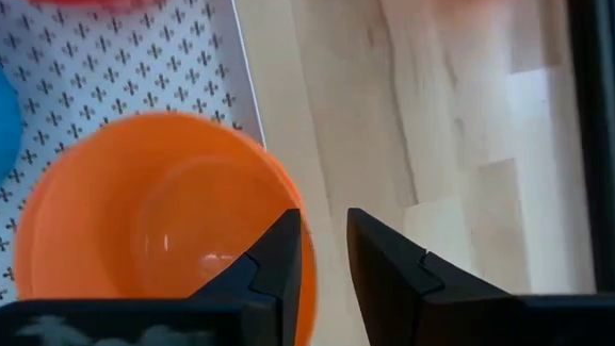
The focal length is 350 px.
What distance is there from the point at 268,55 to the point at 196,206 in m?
0.092

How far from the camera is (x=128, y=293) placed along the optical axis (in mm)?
174

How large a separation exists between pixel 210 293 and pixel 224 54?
0.156 m

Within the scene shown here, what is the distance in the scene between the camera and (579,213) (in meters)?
0.247

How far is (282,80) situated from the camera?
0.196 meters

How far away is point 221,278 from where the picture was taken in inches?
2.51

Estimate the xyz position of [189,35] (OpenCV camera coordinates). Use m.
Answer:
(-0.063, -0.073, 0.182)

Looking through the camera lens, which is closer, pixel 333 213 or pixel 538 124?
pixel 333 213

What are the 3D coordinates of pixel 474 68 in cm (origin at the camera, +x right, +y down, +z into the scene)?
(10.6, -6.6, 22.1)

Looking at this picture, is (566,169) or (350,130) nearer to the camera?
(350,130)

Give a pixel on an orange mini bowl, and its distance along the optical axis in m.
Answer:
[142, 224], 0.182 m

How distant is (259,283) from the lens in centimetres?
6.2

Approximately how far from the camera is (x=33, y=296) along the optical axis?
132 mm

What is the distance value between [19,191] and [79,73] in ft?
0.218

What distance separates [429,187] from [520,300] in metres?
0.191

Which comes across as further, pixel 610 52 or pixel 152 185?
pixel 610 52

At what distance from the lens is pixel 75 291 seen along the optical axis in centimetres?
14.9

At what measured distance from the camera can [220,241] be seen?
0.189 m
